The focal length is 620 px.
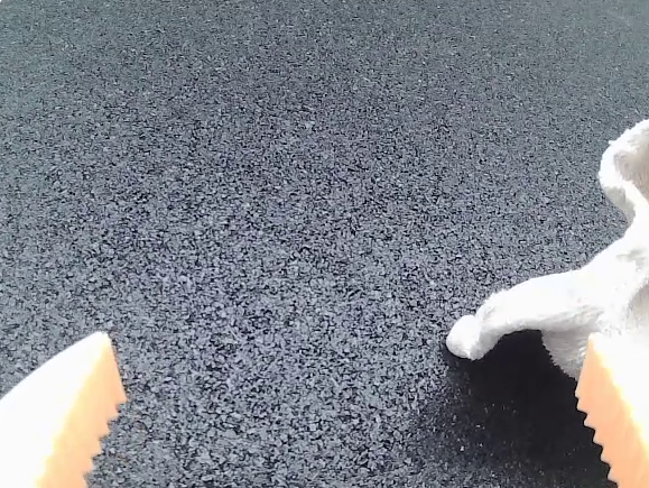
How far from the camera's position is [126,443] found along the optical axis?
15.9 centimetres

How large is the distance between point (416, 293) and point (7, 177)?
158mm

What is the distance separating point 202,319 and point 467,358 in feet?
0.28

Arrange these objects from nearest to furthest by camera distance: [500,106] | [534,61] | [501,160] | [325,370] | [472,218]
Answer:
[325,370] < [472,218] < [501,160] < [500,106] < [534,61]

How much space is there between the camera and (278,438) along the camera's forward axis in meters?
0.17

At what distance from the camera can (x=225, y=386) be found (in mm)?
175

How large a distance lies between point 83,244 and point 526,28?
263 mm

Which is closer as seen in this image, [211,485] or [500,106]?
[211,485]

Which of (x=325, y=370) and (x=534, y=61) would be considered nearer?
(x=325, y=370)

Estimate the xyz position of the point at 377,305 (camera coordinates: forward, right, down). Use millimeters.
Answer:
(199, 17, 20)

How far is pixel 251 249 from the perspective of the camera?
0.668 ft

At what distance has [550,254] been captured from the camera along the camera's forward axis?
22.4cm

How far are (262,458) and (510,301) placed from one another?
0.265ft

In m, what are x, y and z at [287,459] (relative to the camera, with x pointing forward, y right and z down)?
(0.165, -0.011, 0.061)

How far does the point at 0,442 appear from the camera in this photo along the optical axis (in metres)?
0.09

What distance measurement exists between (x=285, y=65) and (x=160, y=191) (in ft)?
0.29

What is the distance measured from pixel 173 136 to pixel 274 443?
0.401ft

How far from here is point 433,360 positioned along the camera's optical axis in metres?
0.19

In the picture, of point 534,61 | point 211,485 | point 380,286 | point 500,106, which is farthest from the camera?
point 534,61

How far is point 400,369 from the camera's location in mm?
187

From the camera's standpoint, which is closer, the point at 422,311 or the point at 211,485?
the point at 211,485

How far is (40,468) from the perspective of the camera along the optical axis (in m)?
0.08

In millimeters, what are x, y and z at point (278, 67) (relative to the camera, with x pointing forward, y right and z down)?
(258, -21, -76)
